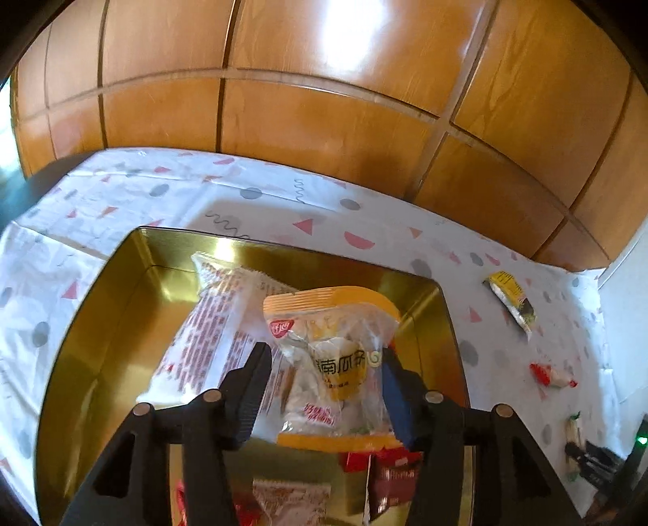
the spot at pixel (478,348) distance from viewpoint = 9.3 in
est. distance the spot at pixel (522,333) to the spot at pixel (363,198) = 12.8 in
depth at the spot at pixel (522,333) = 10.8 in
